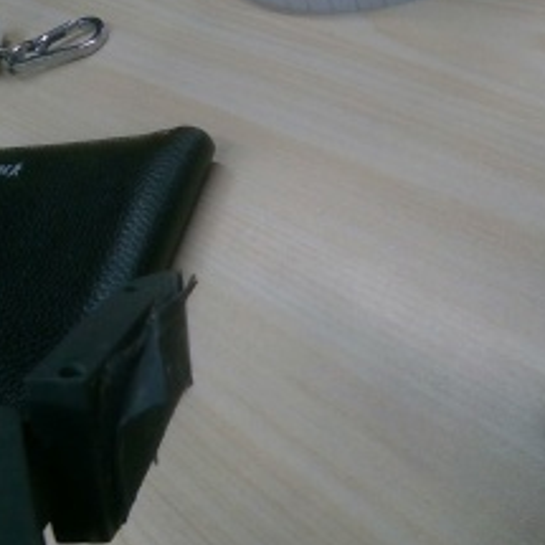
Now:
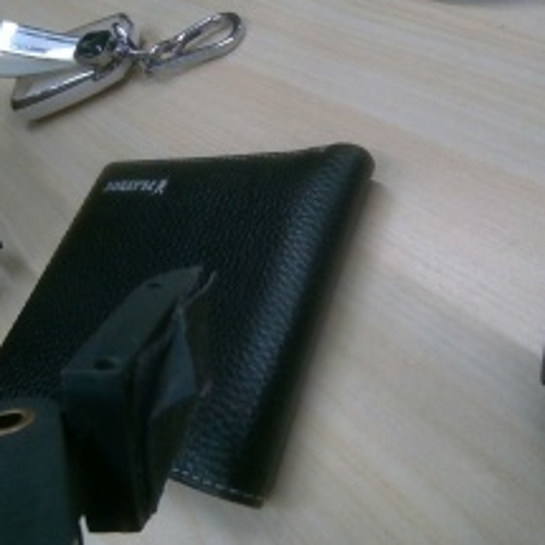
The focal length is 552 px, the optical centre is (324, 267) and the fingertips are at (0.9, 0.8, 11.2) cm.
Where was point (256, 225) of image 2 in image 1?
[105, 200]
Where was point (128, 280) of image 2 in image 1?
out of view
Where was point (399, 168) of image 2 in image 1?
[237, 150]
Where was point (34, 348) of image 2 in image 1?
out of view
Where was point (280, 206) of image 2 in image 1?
[128, 183]
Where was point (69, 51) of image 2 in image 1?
out of view
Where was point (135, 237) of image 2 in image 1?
out of view
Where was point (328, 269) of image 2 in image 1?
[170, 236]
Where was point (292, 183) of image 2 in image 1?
[140, 163]
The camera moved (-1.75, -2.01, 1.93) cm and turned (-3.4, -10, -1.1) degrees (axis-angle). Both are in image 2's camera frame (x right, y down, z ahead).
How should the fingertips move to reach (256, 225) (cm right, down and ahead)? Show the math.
In image 1: (105, 200)
Lens distortion: small
Without the rotation = (105, 200) rotated by (3.4, 10, 1.1) degrees = (210, 168)
Shift in y = 168 − 225 = -57 px
Pixels from centre = 168 − 267 = -99 px
Depth = (focal length × move down − pixels from centre × move ahead) ÷ shift = (552 × (-2.01) − (-99) × 1.93) ÷ (-57) = (-1109.52 − (-191.07)) ÷ (-57) = -918.45 ÷ (-57) = 16.1 cm
Right of the camera = (x − centre x) × depth ÷ focal length = (256 − 324) × 16.1 ÷ 552 = -2.0 cm
Down from the camera = (y − centre y) × depth ÷ focal length = (225 − 267) × 16.1 ÷ 552 = -1.2 cm
Offset = (right, down, depth) − fingertips = (-2.0, -1.2, 16.1) − (0.9, 0.8, 11.2) = (-2.9, -2.0, 4.9) cm
Is that point where the fingertips would close? no
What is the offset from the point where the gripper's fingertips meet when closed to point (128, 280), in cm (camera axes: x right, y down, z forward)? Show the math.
In image 1: out of view, so can't triangulate
Depth by eye ≈ 17.1 cm
Right of the camera = (x − centre x) × depth ÷ focal length = (128 − 324) × 17.1 ÷ 552 = -6.1 cm
Down from the camera = (y − centre y) × depth ÷ focal length = (280 − 267) × 17.1 ÷ 552 = 0.4 cm
Offset = (right, down, depth) − fingertips = (-6.1, 0.4, 17.1) − (0.9, 0.8, 11.2) = (-7.0, -0.4, 5.9) cm
Is that point where the fingertips would close? no
